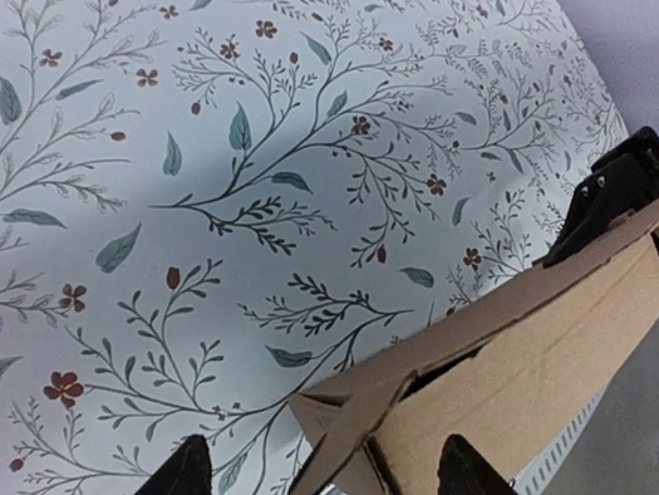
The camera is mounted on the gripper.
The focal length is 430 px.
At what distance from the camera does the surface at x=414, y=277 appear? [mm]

288 millimetres

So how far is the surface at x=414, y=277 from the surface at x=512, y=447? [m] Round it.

0.17 metres

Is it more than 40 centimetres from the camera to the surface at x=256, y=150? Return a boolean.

False

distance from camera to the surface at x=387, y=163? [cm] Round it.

30 centimetres

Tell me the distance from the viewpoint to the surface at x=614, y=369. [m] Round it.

0.15 metres

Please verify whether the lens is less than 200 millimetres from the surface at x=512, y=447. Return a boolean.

True

